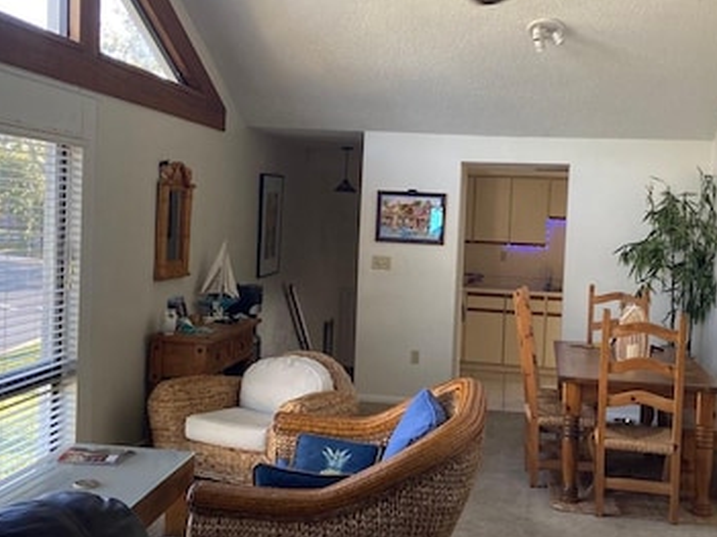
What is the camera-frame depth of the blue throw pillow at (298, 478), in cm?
296.1
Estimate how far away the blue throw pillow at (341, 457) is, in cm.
345.7
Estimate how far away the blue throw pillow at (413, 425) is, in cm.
310.7
